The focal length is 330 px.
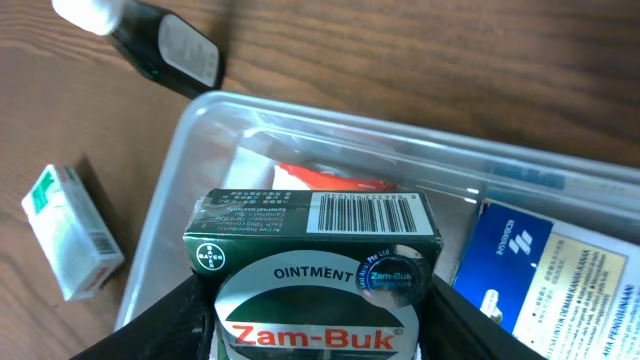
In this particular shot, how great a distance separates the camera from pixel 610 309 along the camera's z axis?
0.13 metres

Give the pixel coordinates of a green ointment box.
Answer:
(320, 270)

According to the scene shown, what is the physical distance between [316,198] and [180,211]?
88mm

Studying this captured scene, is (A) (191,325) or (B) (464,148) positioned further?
(B) (464,148)

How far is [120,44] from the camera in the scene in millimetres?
198

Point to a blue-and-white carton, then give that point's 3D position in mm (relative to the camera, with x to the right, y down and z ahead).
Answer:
[540,270], at (99, 41, 142)

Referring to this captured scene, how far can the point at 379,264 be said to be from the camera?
0.07 m

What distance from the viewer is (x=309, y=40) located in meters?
0.24

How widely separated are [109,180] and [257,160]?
209mm

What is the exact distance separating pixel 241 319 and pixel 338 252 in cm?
3.2

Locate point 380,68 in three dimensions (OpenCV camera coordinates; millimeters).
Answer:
(43, -74, 219)

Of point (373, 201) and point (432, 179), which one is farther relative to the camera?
point (432, 179)

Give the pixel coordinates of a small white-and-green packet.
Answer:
(70,232)

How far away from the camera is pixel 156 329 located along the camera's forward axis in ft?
0.20

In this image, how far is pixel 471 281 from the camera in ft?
0.50

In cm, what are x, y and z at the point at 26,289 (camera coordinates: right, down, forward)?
(-30.3, 11.6, 33.6)

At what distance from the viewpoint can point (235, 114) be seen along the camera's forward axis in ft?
0.47

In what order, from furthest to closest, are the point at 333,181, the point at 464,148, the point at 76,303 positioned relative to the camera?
the point at 76,303 → the point at 333,181 → the point at 464,148

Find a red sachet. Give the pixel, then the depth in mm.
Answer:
[330,178], 187 mm

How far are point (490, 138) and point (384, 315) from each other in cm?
14.8

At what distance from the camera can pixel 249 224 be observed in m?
0.08
